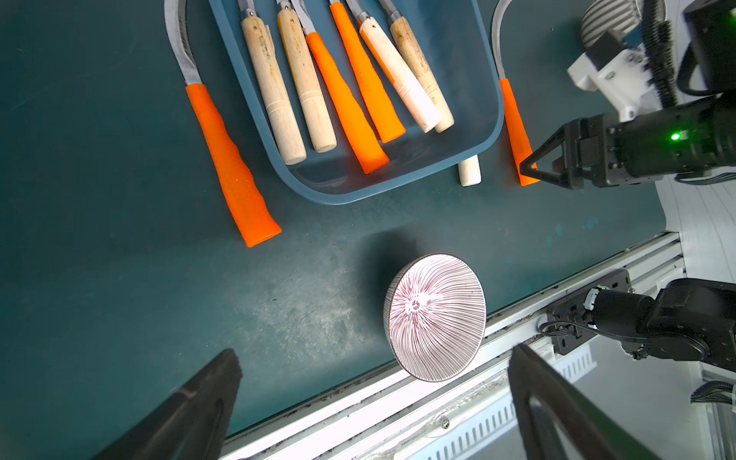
Operator: The orange-handled sickle @ x=381, y=110 is fixed in place; which horizontal direction should the orange handle @ x=257, y=224 be shifted to reach it?
Robot: right
Operator: Answer right or left: which side of the blue tub @ x=328, y=179 is the gripper on in the image?
Robot: right
Operator: The orange handle @ x=257, y=224 doesn't move. Which direction in the frame, up or down, does the orange-handled sickle @ x=381, y=110 have to travel to reach it?
Robot: down
